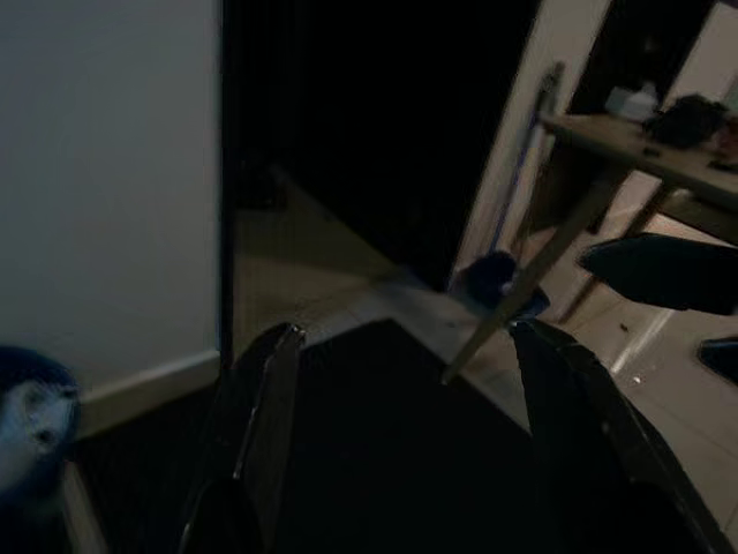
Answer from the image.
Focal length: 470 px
Give the range difference of pixel <23, 420> relative to pixel <563, 388>.
A) 318 mm
B) 172 mm
C) 1085 mm
D) 587 mm
Answer:
D
Could you estimate how far pixel <167, 357> is from the camera?
A) 909 mm
B) 219 mm
C) 108 mm
D) 447 mm
Answer:
A
I'm checking: pixel <234, 95> further than 290 mm from the camera?
A) No
B) Yes
Answer:
B
Distance from camera to pixel <32, 459> minus distance to pixel <286, 356>: what is it?
A) 564 mm
B) 292 mm
Answer:
A
Roughly how far is pixel <23, 420> from pixel <548, 257> in the actual scene?
A) 939 mm
B) 1390 mm
C) 428 mm
D) 634 mm
Answer:
A
